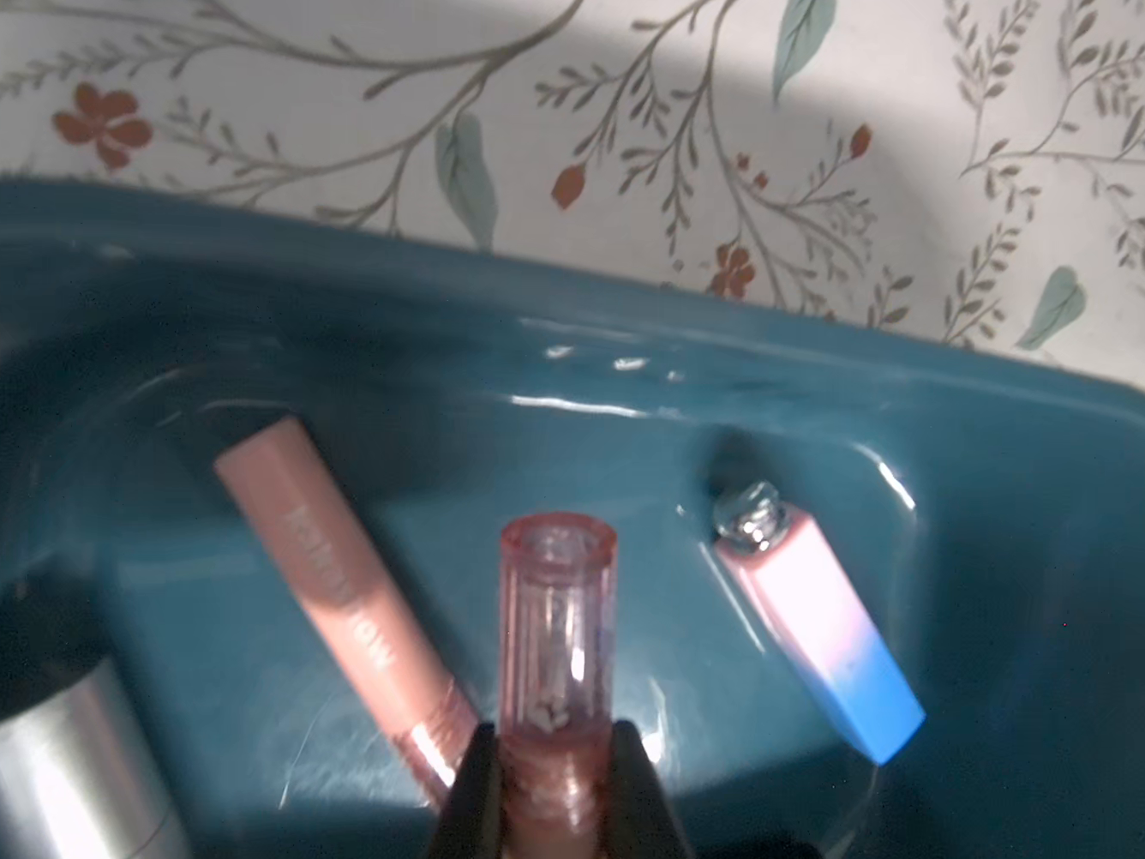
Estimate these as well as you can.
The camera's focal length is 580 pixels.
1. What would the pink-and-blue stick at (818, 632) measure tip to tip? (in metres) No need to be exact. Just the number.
0.08
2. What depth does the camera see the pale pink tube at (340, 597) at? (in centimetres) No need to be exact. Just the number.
11
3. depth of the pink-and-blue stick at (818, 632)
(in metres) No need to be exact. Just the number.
0.14
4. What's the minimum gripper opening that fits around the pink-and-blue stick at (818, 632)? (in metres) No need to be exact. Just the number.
0.02
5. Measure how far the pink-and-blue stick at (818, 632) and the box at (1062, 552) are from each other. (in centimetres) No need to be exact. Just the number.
5
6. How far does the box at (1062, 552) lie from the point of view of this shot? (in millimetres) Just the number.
127
